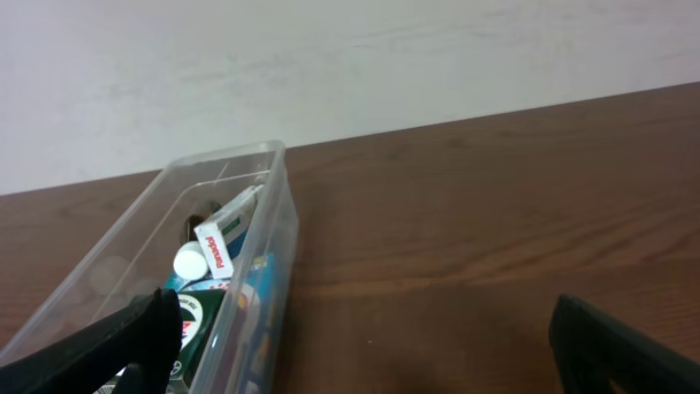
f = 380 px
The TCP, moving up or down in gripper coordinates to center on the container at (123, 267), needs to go 4.5 inches down.
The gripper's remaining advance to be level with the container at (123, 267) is 6.8 inches.
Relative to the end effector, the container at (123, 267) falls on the left.
